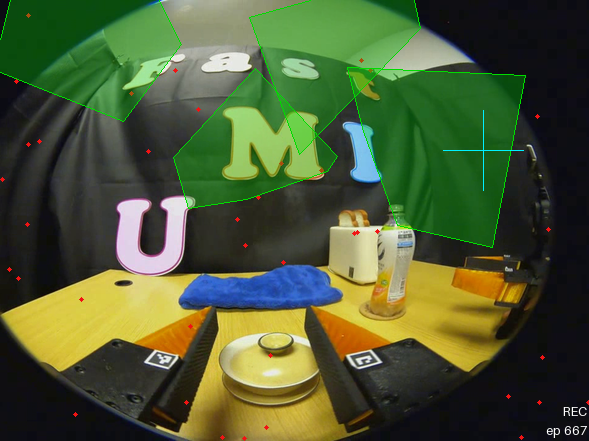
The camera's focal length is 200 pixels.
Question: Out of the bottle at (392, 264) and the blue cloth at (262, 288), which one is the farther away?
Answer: The blue cloth

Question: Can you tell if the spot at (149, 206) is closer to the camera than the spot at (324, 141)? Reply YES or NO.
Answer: YES

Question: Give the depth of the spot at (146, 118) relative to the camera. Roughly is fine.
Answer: 0.53 metres

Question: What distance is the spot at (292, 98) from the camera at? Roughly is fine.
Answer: 0.69 metres

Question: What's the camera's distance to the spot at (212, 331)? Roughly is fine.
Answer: 0.10 metres

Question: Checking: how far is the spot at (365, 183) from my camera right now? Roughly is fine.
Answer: 0.79 metres

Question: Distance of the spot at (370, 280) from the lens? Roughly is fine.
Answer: 0.48 metres

